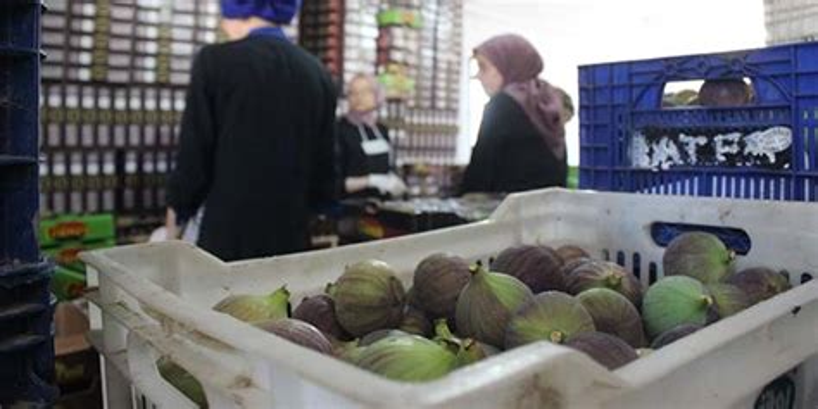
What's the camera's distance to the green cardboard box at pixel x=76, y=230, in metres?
I'd estimate 4.76 meters.
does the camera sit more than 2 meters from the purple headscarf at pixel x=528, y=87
Yes.
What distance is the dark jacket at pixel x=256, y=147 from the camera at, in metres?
I'd say 3.71 meters.
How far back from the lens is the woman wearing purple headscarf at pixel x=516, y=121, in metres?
Depth: 4.25 meters.
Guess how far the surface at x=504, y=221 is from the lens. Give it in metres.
Roughly 2.80 meters from the viewpoint.
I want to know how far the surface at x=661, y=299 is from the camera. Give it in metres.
Its depth is about 2.41 meters.
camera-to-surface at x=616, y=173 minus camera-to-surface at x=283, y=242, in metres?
My estimate is -1.00 meters.
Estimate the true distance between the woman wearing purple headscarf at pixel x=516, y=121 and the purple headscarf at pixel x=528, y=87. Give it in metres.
Roughly 0.20 meters in a straight line.
